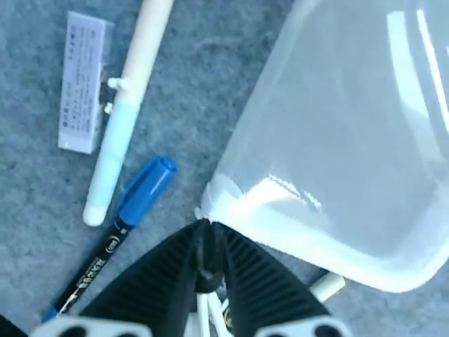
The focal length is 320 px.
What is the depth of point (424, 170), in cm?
16.9
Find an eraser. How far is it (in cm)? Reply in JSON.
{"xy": [81, 80], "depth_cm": 14.1}
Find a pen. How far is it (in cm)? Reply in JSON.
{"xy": [123, 116], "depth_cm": 15.1}
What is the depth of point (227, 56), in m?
0.153
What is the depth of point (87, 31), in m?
0.135
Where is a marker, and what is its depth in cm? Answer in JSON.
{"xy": [120, 218], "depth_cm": 16.8}
